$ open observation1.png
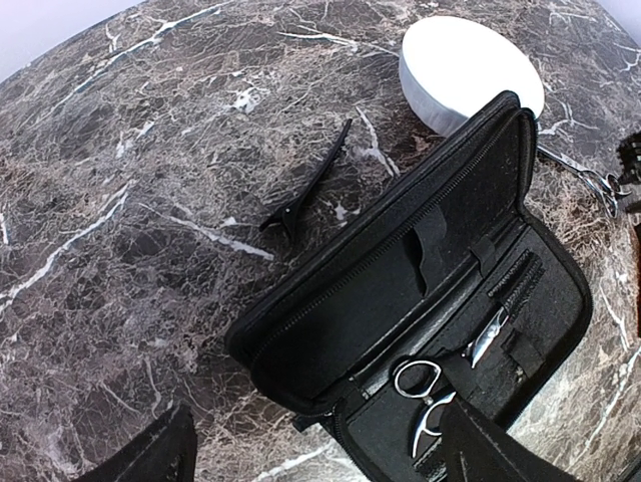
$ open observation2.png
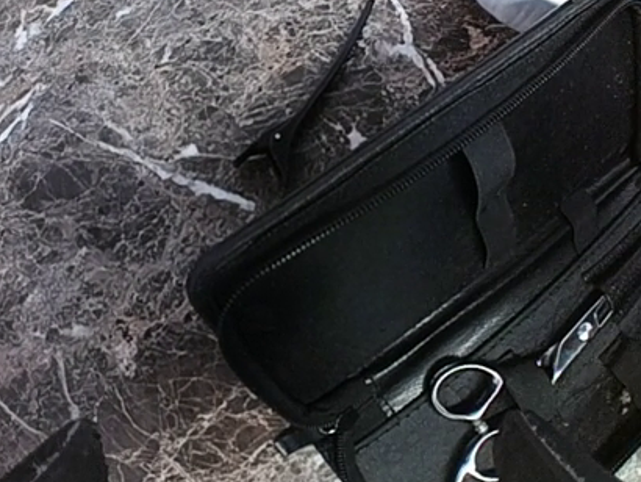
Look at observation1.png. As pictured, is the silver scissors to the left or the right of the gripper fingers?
right
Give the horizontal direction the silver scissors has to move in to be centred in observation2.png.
left
